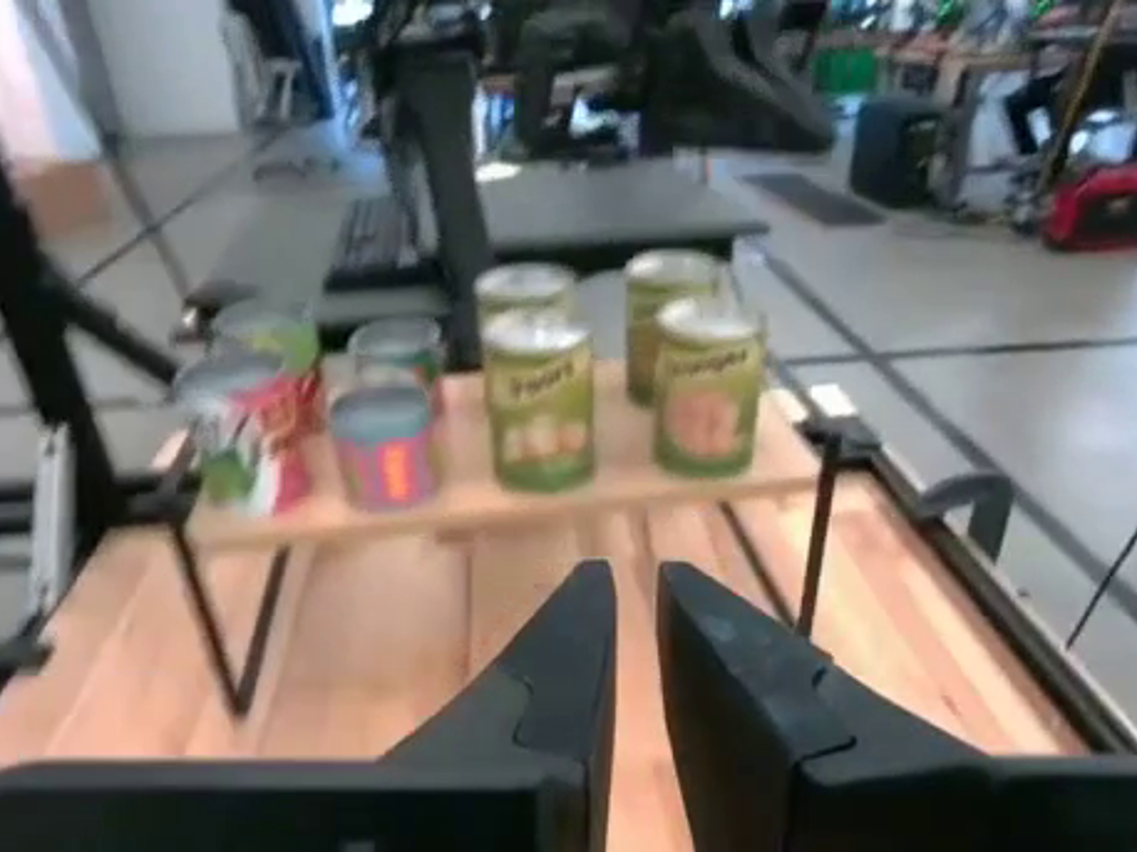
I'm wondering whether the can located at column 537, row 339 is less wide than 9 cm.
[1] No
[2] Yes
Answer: 2
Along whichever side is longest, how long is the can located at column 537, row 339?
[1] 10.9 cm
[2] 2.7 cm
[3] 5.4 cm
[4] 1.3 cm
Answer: 1
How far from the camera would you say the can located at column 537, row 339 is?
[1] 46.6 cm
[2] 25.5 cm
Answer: 1
